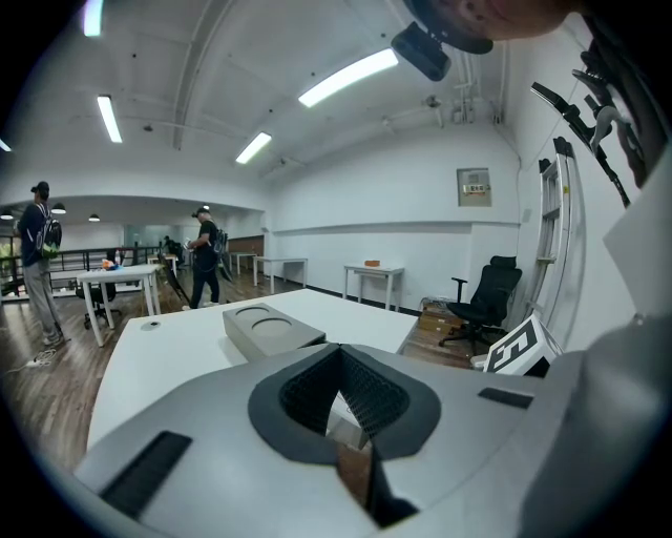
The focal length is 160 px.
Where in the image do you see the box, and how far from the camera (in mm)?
(272, 328), 293 mm

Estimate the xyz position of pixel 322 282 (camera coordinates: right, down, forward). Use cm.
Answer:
(-34.9, 34.0, 357.1)

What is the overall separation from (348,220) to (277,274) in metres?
2.83

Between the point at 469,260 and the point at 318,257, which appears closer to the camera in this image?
the point at 469,260

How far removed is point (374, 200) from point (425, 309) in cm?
197.6

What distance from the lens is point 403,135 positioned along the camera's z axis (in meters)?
2.16

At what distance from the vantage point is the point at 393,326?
18.37 inches

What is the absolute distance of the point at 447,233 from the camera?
204.8 cm

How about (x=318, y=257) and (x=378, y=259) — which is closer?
(x=378, y=259)

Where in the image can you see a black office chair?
[487, 298]

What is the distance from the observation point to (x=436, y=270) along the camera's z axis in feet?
7.20

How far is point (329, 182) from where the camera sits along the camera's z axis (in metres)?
3.18

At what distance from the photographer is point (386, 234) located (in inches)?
103.25

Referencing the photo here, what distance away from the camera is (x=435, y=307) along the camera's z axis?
6.562ft

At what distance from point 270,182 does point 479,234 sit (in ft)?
17.50

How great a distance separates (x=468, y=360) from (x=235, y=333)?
1997 mm

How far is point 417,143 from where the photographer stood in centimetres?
205.4

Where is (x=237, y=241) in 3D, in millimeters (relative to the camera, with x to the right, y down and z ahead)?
(-3649, -946, 5176)

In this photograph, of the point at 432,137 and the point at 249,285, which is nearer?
the point at 432,137
